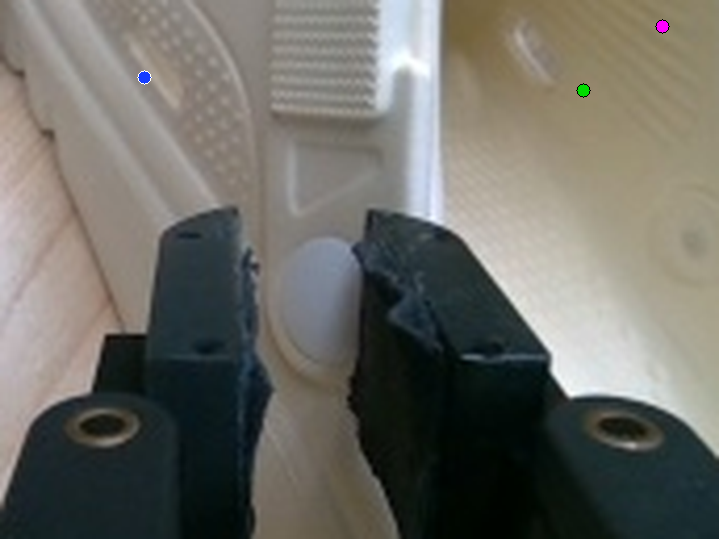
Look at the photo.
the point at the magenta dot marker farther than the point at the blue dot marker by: 28 millimeters
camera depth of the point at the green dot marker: 181 millimeters
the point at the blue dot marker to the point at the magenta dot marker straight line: 90 millimeters
